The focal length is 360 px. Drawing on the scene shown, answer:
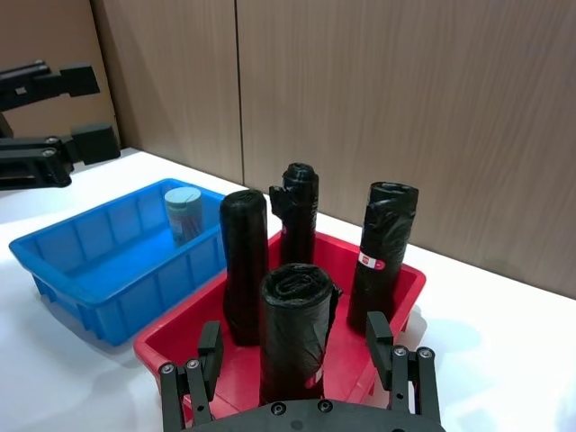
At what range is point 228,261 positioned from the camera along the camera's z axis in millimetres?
323

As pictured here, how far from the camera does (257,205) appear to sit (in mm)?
301

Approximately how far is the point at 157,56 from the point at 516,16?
60.6cm

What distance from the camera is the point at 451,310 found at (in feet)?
1.400

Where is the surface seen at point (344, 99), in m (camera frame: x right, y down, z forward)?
(0.085, -0.171, 0.517)

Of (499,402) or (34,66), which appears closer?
(34,66)

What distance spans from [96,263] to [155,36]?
459mm

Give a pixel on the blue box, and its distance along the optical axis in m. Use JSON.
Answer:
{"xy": [82, 261], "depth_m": 0.472}

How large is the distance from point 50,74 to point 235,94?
435mm

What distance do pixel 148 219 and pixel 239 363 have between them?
29.3 cm

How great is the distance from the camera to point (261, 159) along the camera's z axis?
0.659 metres

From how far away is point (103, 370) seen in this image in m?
0.345

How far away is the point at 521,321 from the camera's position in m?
0.411

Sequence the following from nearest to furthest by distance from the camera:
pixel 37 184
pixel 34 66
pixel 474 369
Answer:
pixel 37 184, pixel 34 66, pixel 474 369

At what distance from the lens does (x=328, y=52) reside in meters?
0.503

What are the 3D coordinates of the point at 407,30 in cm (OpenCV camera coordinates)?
(14.8, -22.9, 43.2)

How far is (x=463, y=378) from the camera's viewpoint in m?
0.346

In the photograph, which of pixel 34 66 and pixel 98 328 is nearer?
pixel 34 66
